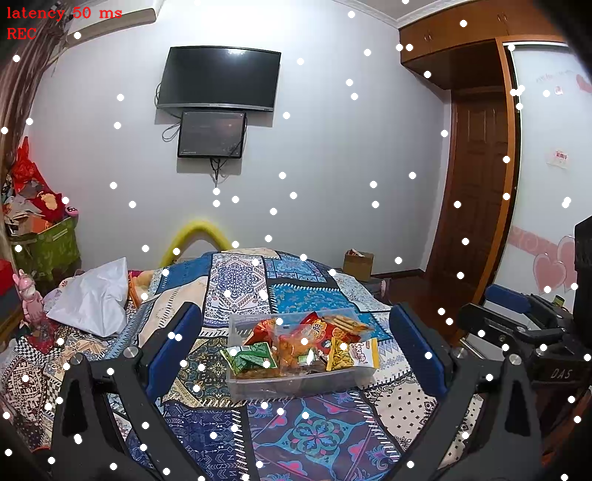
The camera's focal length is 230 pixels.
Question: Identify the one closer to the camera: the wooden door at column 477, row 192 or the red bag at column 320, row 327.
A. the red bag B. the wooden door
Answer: A

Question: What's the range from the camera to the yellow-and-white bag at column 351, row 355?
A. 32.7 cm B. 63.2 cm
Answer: A

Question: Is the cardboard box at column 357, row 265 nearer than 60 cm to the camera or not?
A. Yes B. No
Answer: B

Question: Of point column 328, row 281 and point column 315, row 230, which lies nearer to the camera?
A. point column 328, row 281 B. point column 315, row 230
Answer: A

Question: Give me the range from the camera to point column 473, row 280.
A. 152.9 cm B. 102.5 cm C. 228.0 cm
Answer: A

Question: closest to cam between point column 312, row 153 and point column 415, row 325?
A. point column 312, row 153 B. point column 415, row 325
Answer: B

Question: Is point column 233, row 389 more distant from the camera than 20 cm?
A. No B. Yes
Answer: B

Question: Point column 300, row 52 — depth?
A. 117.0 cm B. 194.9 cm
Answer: A

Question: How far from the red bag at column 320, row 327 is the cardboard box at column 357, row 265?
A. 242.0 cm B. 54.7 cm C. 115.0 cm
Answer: C

